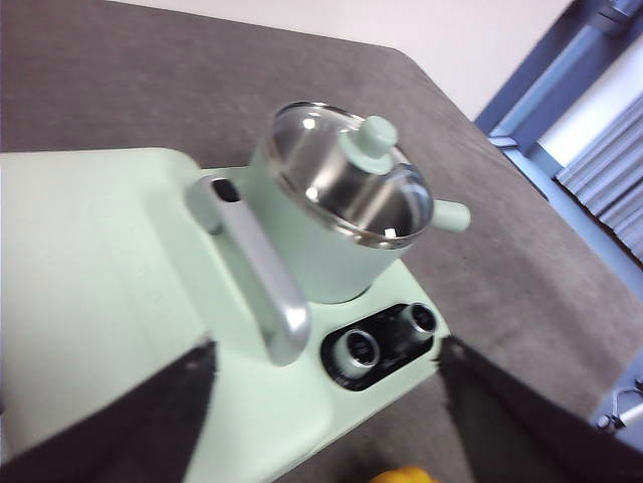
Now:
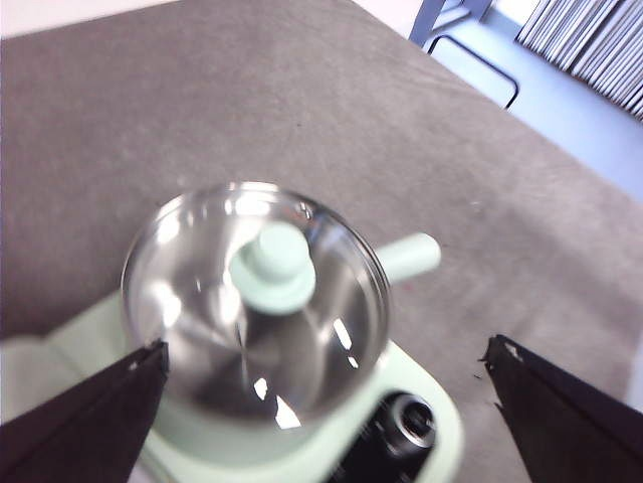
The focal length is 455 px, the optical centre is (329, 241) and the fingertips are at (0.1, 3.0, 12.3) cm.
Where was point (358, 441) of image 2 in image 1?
[374, 317]
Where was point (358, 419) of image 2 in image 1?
[377, 305]
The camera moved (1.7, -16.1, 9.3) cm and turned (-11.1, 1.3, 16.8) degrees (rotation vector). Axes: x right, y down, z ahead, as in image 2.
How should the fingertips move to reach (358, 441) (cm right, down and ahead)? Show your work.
Same point in image 1: (374, 317)
Lens distortion: small
With the camera's turn undone = (374, 317) rotated by (11.1, -1.3, -16.8) degrees = (370, 215)
Shift in y = 215 - 441 = -226 px
Pixels from centre = 215 - 241 = -26 px
Depth = (focal length * move down - pixels from centre * move ahead) / shift = (455 * (-16.1) - (-26) * 9.3) / (-226) = (-7325.5 - (-241.8)) / (-226) = -7083.7 / (-226) = 31.3 cm
Right of the camera = (x - centre x) * depth / focal length = (358 - 329) * 31.3 / 455 = 2.0 cm
Down from the camera = (y - centre y) * depth / focal length = (441 - 241) * 31.3 / 455 = 13.8 cm
From the fingertips = (right, down, depth) - fingertips = (2.0, 13.8, 31.3) - (0.1, 3.0, 12.3) = (1.9, 10.8, 19.0) cm
Between the fingers? no
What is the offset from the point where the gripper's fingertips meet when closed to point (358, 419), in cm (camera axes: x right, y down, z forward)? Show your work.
Same point in image 1: (377, 305)
Lens distortion: small
With the camera's turn undone = (377, 305) rotated by (11.1, -1.3, -16.8) degrees = (370, 203)
Shift in y = 203 - 419 = -216 px
Pixels from centre = 203 - 241 = -38 px
Depth = (focal length * move down - pixels from centre * move ahead) / shift = (455 * (-16.1) - (-38) * 9.3) / (-216) = (-7325.5 - (-353.4)) / (-216) = -6972.1 / (-216) = 32.3 cm
Right of the camera = (x - centre x) * depth / focal length = (358 - 329) * 32.3 / 455 = 2.1 cm
Down from the camera = (y - centre y) * depth / focal length = (419 - 241) * 32.3 / 455 = 12.6 cm
From the fingertips = (right, down, depth) - fingertips = (2.1, 12.6, 32.3) - (0.1, 3.0, 12.3) = (2.0, 9.6, 20.0) cm
Between the fingers? no
